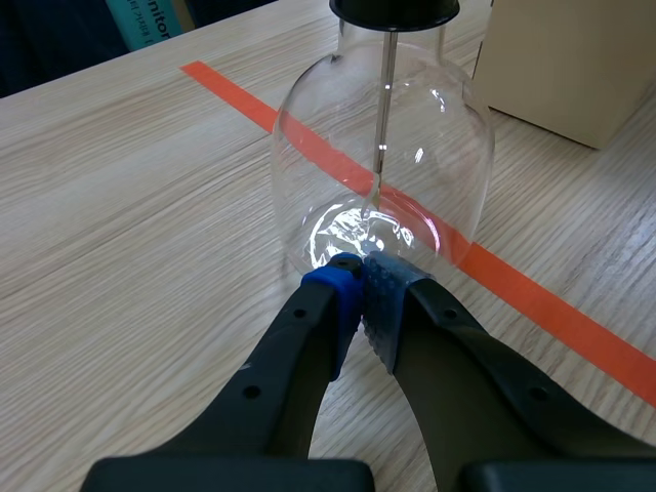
(1) Given the flask at column 379, row 174 and point column 182, row 81, return the one closer to the camera.
[A] the flask at column 379, row 174
[B] point column 182, row 81
Solution: A
(2) Tell me the distance from the viewpoint to point column 472, row 400.
[A] 3.6 centimeters
[B] 7.6 centimeters
Solution: B
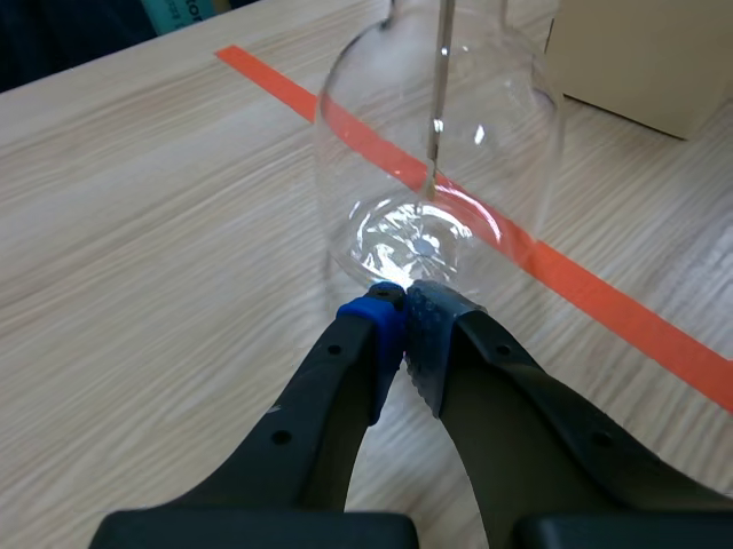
(3) Given point column 95, row 375 and point column 576, row 133, return the one closer to the camera.
[A] point column 95, row 375
[B] point column 576, row 133
Solution: A
(4) Tell me the distance from the viewpoint to point column 608, row 366.
[A] 78.3 centimeters
[B] 36.5 centimeters
[C] 17.0 centimeters
Solution: C
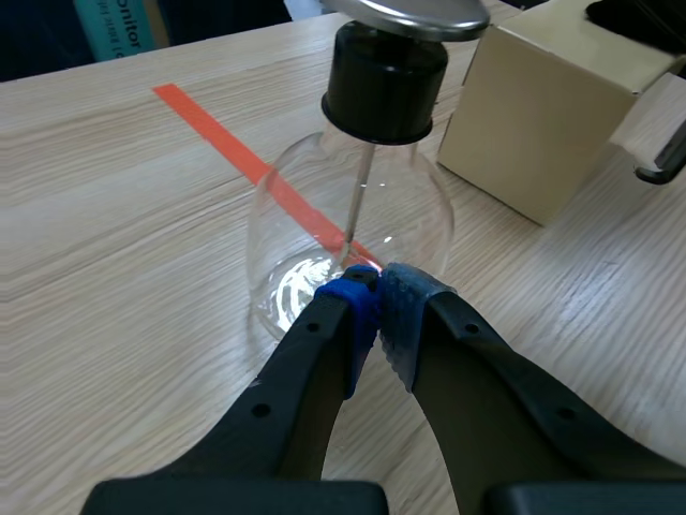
(5) Given point column 373, row 373 and the cardboard box at column 535, row 122, return the one closer to the camera.
[A] the cardboard box at column 535, row 122
[B] point column 373, row 373
Solution: B
(6) Tell me the distance from the viewpoint to point column 397, row 279.
[A] 11.6 centimeters
[B] 7.1 centimeters
Solution: A
